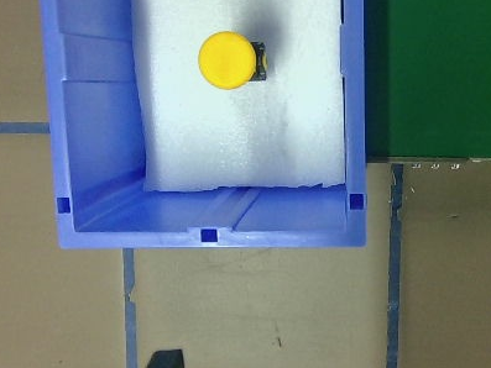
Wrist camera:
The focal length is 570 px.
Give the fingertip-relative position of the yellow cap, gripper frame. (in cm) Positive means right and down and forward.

(-7.0, -9.7, +23.1)

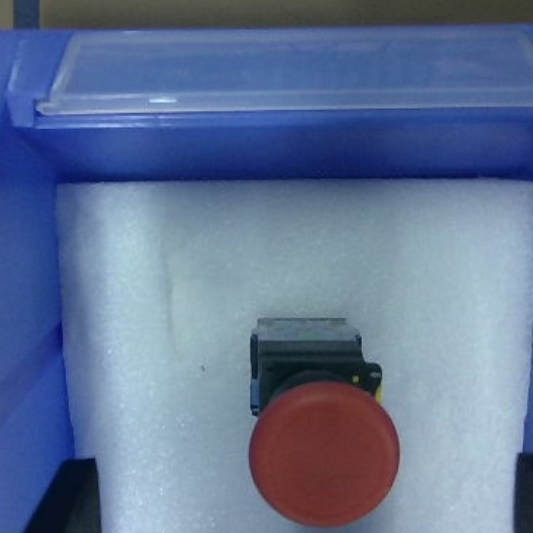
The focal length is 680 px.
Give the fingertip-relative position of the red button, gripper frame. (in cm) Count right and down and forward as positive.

(+0.6, +0.0, +1.0)

